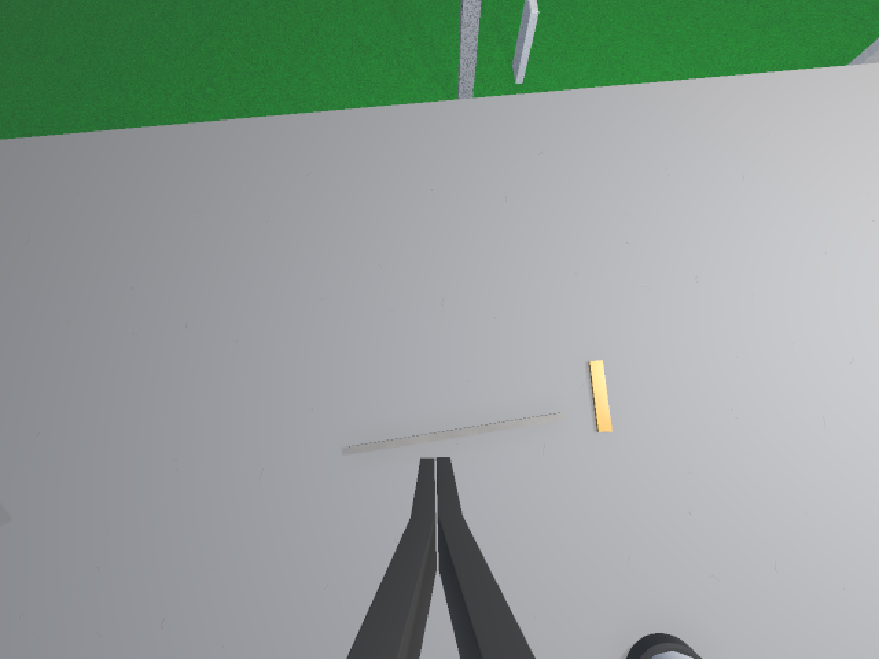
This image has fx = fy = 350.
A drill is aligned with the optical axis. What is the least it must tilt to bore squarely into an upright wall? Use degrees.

77

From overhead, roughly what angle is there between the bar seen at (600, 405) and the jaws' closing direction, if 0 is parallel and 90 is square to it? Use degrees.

90

